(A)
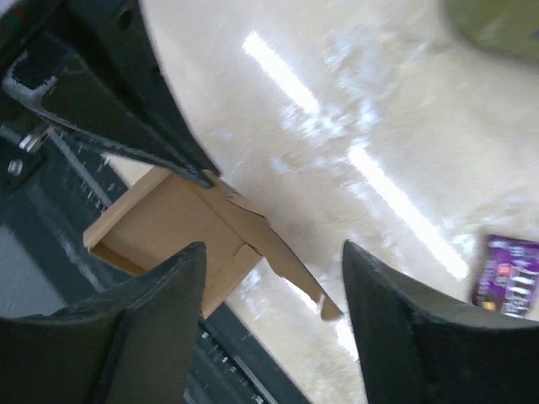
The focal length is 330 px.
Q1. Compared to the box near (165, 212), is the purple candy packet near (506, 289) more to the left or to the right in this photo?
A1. right

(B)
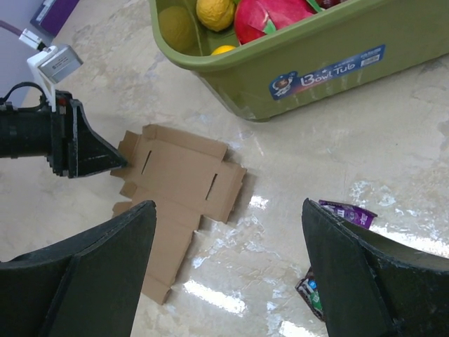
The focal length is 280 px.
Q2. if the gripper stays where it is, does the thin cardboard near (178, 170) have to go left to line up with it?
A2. No.

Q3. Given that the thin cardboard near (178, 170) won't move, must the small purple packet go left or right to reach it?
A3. left

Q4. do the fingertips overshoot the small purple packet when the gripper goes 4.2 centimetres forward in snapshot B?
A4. No.

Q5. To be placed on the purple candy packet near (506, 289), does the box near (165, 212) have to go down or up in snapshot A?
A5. down

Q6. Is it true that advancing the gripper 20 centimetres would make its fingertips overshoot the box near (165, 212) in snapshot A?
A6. Yes.

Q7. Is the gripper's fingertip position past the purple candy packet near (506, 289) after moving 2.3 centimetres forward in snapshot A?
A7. No.

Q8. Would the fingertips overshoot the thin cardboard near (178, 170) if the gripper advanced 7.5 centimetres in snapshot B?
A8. No.

